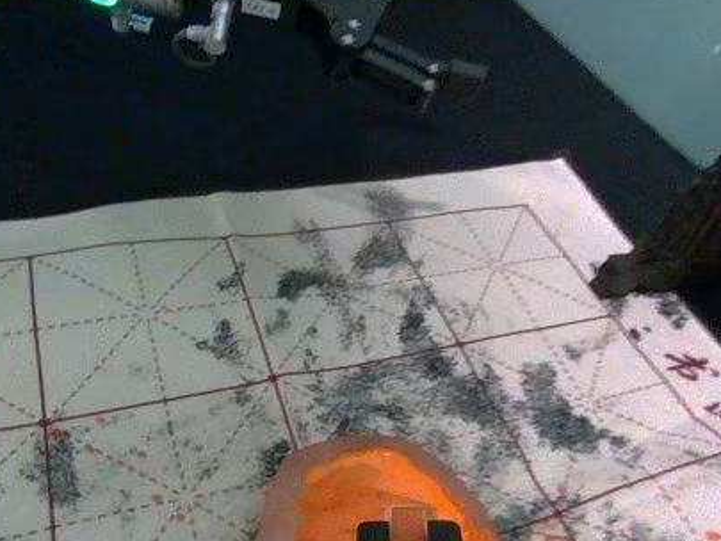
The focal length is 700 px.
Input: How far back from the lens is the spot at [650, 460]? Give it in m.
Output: The depth is 0.315 metres.
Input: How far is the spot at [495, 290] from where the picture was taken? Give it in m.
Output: I'd estimate 0.391 metres.
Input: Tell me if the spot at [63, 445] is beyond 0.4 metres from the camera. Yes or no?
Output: No
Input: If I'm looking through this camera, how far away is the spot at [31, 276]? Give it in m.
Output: The spot at [31, 276] sits about 0.346 metres away.
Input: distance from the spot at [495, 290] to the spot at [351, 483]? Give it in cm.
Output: That's roughly 15.8 centimetres.
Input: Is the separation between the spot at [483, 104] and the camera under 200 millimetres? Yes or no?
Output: No
